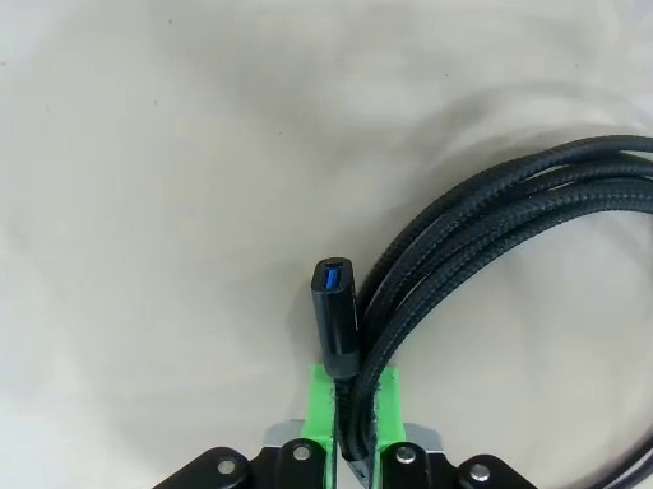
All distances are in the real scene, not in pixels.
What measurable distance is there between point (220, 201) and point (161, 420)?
0.300 feet

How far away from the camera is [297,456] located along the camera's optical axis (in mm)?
93

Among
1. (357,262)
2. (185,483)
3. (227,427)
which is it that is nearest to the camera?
(185,483)

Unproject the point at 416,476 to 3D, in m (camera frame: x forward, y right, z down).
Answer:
(0.086, 0.018, 0.048)

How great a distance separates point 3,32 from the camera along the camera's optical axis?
11.8 cm

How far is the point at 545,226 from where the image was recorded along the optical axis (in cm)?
11.3

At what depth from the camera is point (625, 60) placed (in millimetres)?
111

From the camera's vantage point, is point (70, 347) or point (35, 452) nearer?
point (70, 347)

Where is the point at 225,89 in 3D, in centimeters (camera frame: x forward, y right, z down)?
(12.3, -2.8, -4.3)

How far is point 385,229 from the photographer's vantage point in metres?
0.133

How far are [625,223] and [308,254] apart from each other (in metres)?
0.101

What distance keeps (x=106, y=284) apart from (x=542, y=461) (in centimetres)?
17.9

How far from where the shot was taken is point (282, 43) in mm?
118

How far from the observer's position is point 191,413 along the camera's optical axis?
0.160 meters

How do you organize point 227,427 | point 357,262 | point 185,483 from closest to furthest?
1. point 185,483
2. point 357,262
3. point 227,427

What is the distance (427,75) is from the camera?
0.118 m

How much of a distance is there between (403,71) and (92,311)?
128mm

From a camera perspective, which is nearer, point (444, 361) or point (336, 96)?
point (336, 96)

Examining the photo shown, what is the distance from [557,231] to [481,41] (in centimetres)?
6.1

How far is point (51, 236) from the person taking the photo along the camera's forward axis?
14.1cm

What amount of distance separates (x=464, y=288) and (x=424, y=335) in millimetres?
20

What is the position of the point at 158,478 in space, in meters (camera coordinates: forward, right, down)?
(0.175, -0.074, 0.100)

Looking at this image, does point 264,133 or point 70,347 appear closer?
point 264,133
